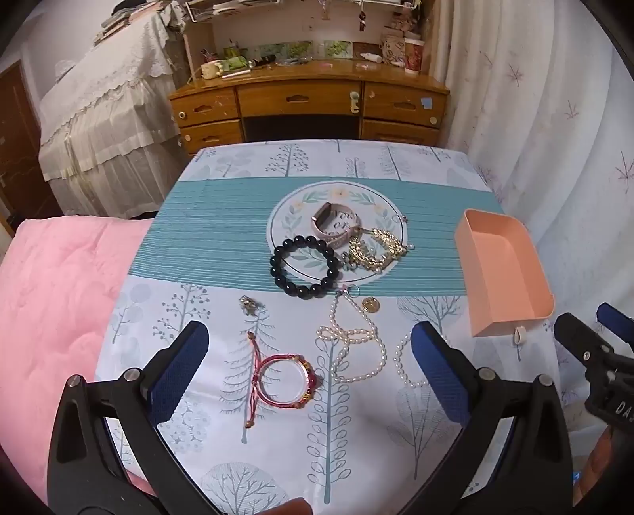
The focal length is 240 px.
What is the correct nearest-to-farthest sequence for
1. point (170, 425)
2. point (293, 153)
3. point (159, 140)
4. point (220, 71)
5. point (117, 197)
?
1. point (170, 425)
2. point (293, 153)
3. point (220, 71)
4. point (159, 140)
5. point (117, 197)

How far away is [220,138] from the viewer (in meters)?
0.987

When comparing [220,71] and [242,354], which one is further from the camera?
[220,71]

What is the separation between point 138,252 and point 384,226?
40.9 centimetres

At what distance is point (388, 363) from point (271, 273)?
0.579 ft

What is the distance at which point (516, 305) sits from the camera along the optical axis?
0.822 ft

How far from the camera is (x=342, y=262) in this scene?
0.317m

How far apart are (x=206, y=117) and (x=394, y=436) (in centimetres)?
119.7

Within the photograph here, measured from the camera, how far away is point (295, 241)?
1.081 feet

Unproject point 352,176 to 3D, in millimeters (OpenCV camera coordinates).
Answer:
(77, -134, 430)

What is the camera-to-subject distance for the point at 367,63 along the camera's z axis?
943 millimetres

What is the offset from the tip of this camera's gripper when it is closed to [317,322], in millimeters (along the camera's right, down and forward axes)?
(7, 49, 138)

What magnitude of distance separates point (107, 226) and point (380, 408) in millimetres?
858

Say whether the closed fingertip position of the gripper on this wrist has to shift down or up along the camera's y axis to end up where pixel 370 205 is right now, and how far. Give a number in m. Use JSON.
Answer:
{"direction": "up", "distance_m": 0.106}

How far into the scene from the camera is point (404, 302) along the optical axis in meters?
0.277

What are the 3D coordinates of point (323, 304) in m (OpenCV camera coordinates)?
(0.014, 0.066, 0.282)

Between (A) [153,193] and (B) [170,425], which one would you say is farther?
(A) [153,193]

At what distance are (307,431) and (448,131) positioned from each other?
3.427ft

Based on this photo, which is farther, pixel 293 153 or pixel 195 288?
pixel 293 153

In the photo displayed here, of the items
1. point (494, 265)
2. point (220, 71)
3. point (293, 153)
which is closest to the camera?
point (494, 265)

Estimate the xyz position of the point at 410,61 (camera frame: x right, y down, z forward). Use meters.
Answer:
(0.447, -0.842, 0.779)

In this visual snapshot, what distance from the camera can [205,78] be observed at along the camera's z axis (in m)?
0.868

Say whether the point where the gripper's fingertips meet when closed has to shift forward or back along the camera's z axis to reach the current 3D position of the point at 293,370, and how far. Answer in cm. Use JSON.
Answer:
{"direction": "forward", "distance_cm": 10.5}

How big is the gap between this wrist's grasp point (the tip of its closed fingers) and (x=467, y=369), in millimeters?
86

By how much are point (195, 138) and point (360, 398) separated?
1200mm

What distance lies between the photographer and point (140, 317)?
273 mm

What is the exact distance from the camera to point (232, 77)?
2.709 ft
